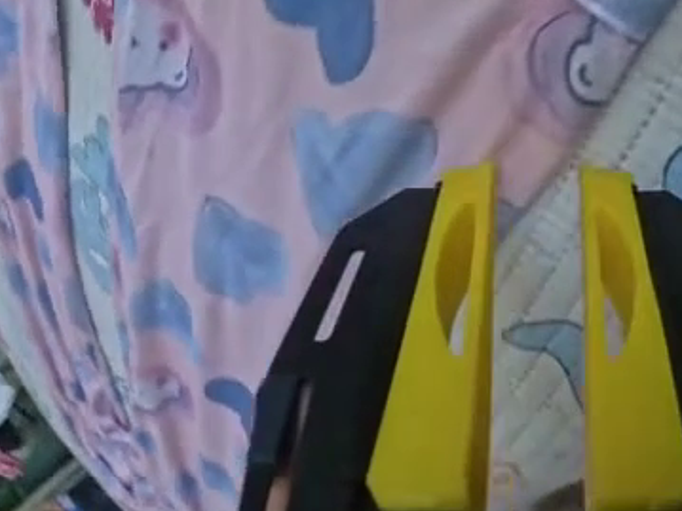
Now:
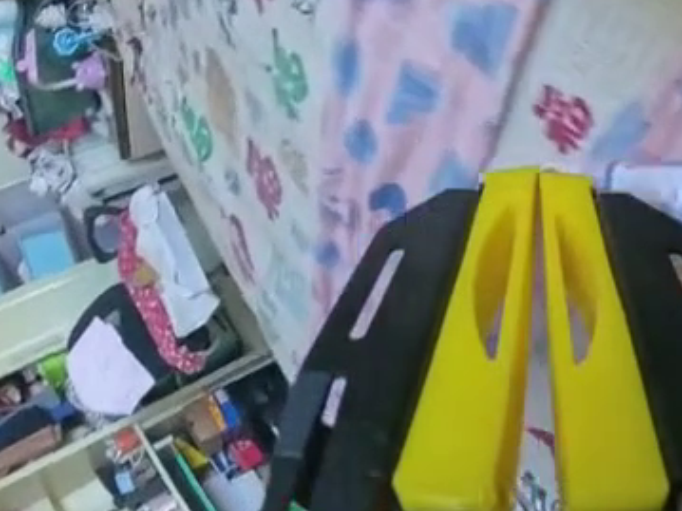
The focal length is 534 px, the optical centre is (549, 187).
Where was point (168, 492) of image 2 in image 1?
out of view
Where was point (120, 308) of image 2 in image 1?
out of view
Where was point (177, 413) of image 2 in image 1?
out of view
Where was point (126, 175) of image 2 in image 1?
out of view
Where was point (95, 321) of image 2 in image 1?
out of view
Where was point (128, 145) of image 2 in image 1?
out of view
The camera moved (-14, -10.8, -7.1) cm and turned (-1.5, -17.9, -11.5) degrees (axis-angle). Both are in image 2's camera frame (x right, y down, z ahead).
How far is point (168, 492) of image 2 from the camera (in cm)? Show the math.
Match in image 1: out of view, so can't triangulate
Depth by eye ≈ 173.7 cm
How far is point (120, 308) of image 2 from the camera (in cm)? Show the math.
Match in image 1: out of view, so can't triangulate
Depth by eye ≈ 151.0 cm
